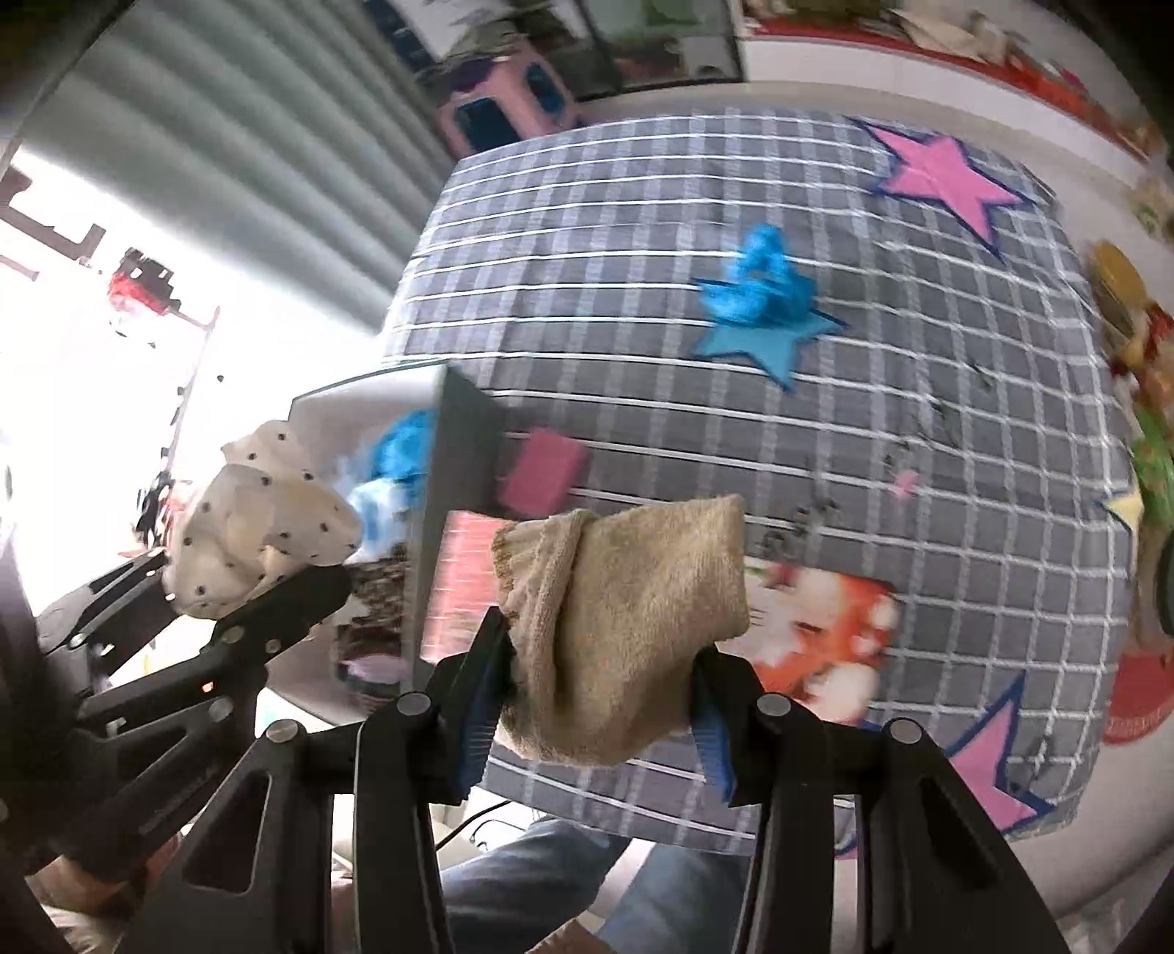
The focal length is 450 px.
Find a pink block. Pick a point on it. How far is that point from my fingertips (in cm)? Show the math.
Where the fingertips would meet: at (596, 626), depth: about 12.9 cm
Pink block: at (547, 470), depth: about 34.3 cm
Ahead = object depth - fingertip depth = 34.3 - 12.9 = 21.4 cm
Right of the fingertips: about -3.6 cm
Down from the fingertips: about -6.1 cm
Distance = sqrt(ahead^2 + right^2 + down^2) = sqrt(21.4^2 + (-3.6)^2 + (-6.1)^2) = 22.5 cm
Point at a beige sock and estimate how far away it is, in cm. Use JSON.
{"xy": [630, 609], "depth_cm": 8.5}
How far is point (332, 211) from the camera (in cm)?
75.9
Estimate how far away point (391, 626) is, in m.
0.333
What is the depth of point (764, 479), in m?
0.310
